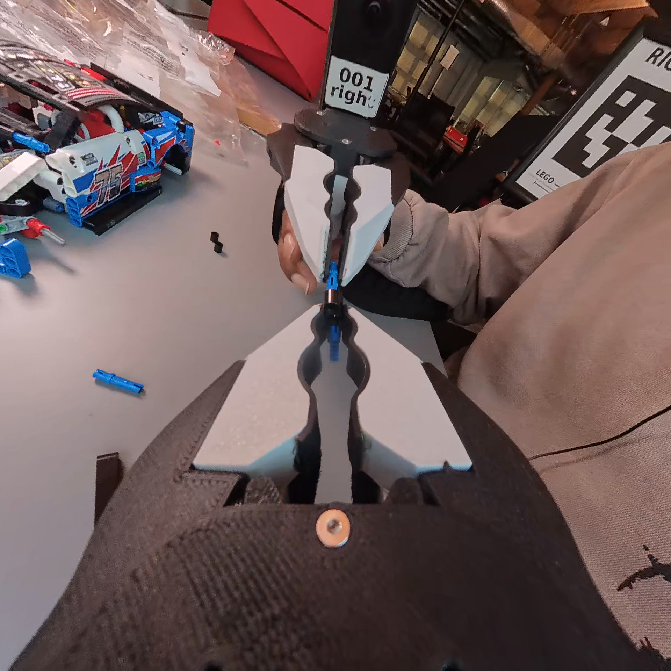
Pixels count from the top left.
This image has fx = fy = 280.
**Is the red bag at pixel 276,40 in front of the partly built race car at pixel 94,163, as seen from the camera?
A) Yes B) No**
B) No

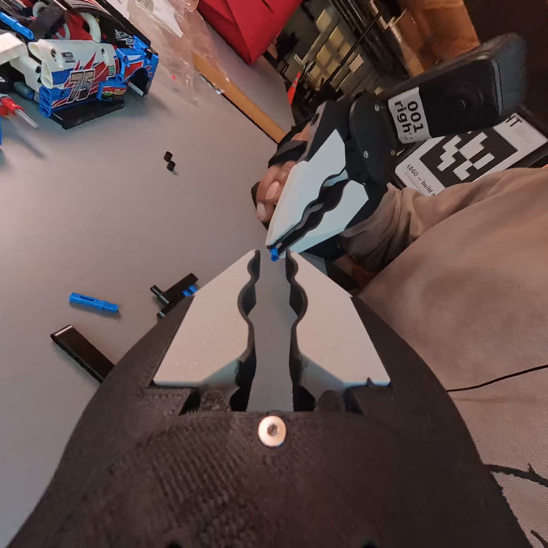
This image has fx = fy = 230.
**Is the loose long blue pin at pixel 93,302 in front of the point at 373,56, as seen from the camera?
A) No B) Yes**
B) Yes

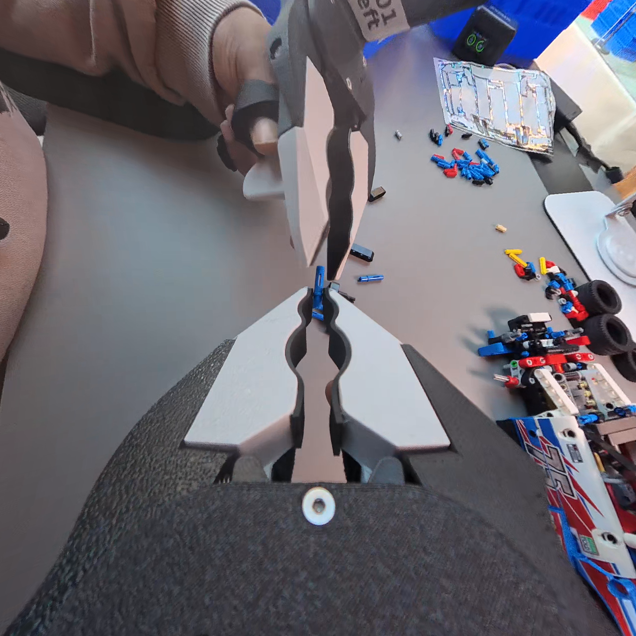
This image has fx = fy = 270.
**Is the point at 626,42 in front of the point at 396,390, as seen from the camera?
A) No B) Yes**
A) No

